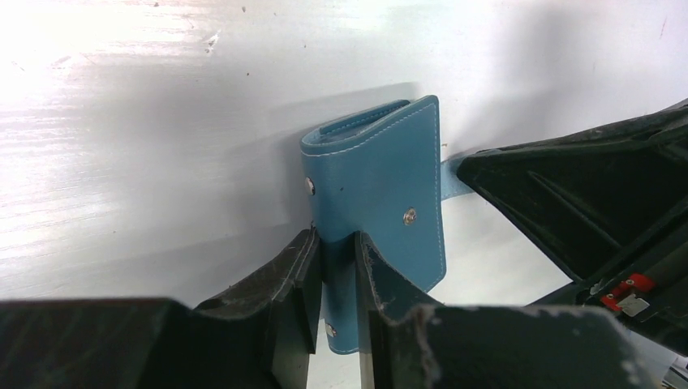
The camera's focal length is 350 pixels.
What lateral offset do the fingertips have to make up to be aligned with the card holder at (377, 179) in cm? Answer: right by 1.6 cm
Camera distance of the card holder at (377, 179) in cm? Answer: 13.9 cm
